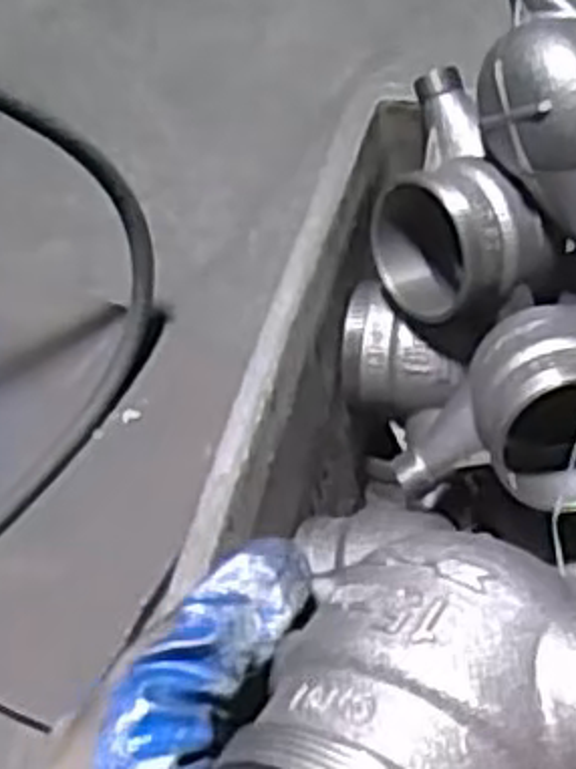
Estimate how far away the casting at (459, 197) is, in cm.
67.2
